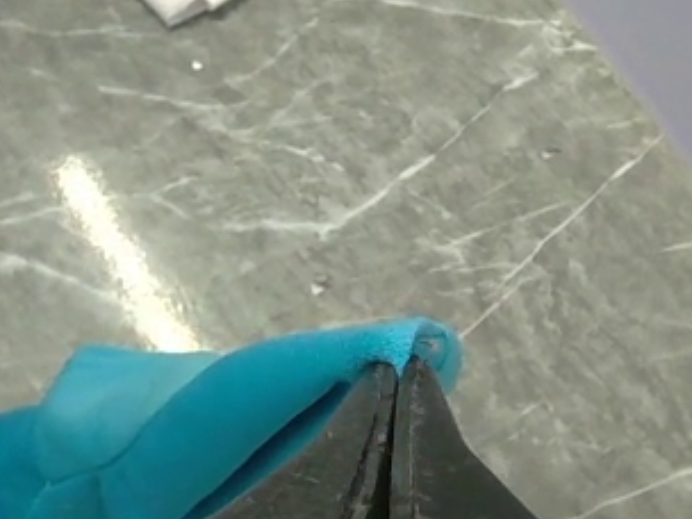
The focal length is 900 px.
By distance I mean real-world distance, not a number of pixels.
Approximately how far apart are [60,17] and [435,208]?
0.933 ft

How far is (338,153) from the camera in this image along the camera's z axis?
61.7 centimetres

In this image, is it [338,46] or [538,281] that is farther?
[338,46]

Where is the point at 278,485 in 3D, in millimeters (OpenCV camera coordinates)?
(-7, 23, 93)

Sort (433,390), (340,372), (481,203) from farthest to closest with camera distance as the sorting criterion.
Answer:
1. (481,203)
2. (340,372)
3. (433,390)

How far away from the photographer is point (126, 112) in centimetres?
60.7

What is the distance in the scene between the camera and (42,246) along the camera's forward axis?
1.868 ft

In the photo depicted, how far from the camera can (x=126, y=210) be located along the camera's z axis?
0.584m

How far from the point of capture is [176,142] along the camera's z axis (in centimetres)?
60.5

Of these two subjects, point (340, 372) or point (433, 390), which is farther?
point (340, 372)

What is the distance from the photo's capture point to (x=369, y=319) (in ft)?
1.902

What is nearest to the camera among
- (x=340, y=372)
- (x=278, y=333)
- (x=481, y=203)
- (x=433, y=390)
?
(x=433, y=390)

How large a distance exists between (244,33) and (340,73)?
0.072 metres

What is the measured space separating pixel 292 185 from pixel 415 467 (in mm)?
515

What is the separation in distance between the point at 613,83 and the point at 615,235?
0.411ft

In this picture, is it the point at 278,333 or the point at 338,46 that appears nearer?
the point at 278,333

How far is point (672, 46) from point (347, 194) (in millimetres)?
253

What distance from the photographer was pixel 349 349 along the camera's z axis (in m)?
0.159

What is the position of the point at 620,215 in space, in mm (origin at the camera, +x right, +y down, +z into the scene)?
(197, -32, 629)

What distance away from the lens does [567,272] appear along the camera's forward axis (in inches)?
23.98

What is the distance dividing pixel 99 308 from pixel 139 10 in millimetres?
214

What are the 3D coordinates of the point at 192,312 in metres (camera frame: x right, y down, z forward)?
(-0.094, 0.033, 0.567)

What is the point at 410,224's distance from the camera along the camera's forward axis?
1.988ft
